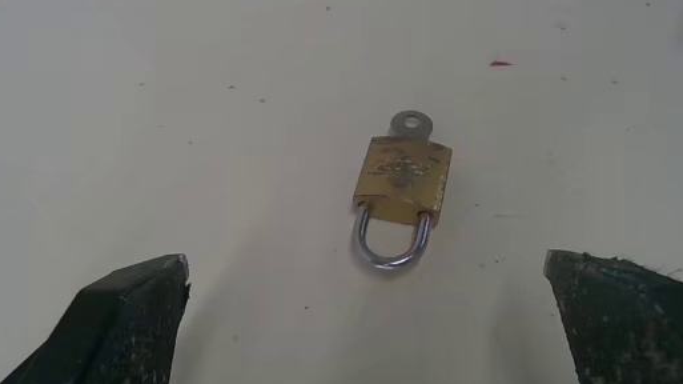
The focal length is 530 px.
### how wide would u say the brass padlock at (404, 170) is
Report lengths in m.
0.023

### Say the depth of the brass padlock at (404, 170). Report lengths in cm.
14.6

